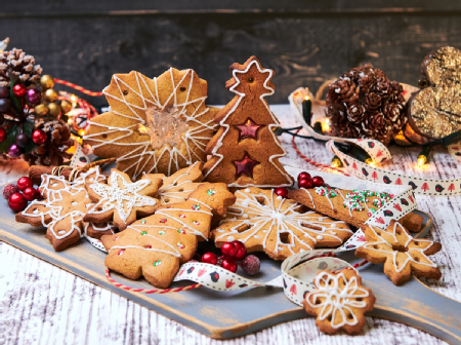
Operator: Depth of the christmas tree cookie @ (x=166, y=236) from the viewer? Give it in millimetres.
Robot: 563
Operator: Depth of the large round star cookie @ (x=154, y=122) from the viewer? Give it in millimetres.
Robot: 647
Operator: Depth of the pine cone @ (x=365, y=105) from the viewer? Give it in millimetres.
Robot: 710
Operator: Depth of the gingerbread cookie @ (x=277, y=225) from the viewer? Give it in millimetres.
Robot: 588
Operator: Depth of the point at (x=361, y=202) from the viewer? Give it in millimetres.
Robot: 607
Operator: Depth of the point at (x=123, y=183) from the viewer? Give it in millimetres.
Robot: 608
